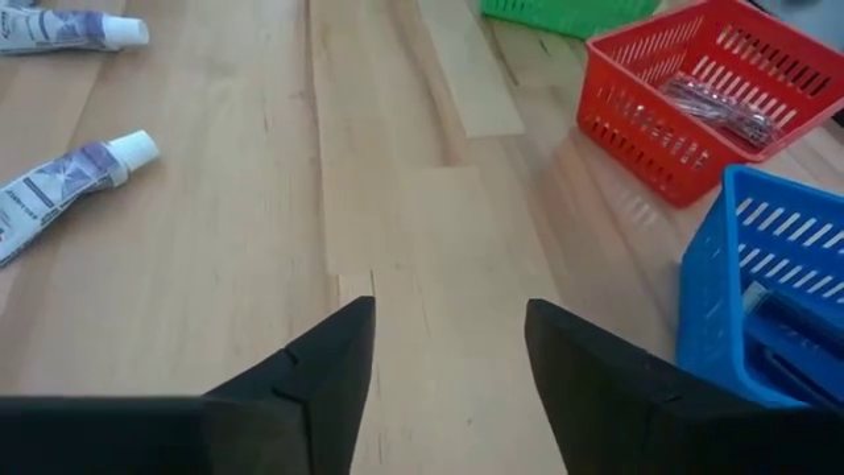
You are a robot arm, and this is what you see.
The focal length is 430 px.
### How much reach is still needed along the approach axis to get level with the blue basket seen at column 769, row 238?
Around 0.099 meters

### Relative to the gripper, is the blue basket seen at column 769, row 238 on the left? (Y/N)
N

